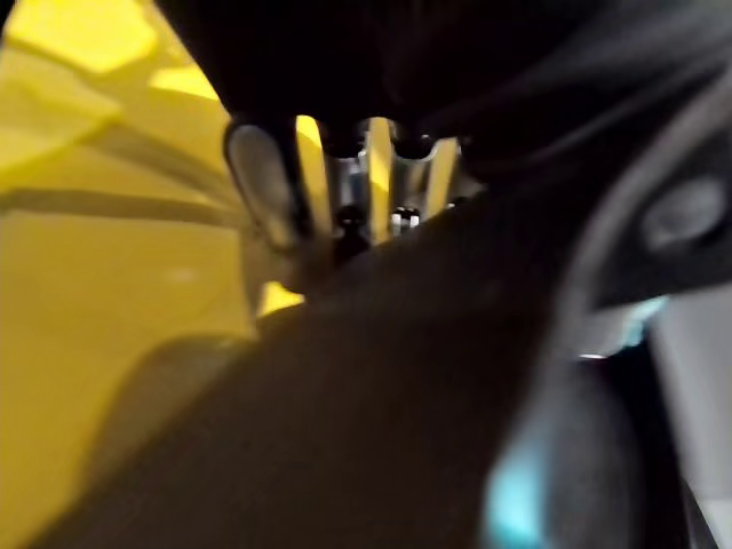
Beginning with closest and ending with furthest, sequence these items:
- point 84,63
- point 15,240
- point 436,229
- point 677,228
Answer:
1. point 677,228
2. point 436,229
3. point 15,240
4. point 84,63

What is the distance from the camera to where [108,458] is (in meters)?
0.069

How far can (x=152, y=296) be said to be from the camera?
0.312 ft

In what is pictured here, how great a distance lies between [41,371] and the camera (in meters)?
0.080

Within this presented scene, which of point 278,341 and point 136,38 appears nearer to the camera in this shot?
point 278,341

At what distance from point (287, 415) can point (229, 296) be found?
0.050 metres

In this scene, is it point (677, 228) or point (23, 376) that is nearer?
point (677, 228)

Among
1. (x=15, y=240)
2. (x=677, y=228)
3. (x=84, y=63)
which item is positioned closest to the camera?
(x=677, y=228)

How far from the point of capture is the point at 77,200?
4.01 inches

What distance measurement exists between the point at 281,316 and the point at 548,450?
83 mm

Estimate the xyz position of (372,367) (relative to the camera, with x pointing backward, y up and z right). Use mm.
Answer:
(-65, -13, 0)

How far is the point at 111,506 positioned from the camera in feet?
0.294

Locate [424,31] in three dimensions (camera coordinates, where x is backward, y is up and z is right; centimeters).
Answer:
(-4.3, 3.1, 0.6)

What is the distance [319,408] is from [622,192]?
0.182 ft

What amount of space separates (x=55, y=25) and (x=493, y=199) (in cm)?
15.4

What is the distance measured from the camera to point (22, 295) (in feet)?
0.280

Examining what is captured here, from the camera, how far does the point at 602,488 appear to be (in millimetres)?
106

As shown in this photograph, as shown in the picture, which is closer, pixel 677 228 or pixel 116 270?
pixel 677 228

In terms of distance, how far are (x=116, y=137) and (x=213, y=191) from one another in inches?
1.40

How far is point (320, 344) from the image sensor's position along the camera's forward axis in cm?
7.2

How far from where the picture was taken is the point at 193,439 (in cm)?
6.6

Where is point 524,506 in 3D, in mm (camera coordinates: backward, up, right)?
(-82, -48, 34)

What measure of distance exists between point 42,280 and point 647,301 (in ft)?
0.426
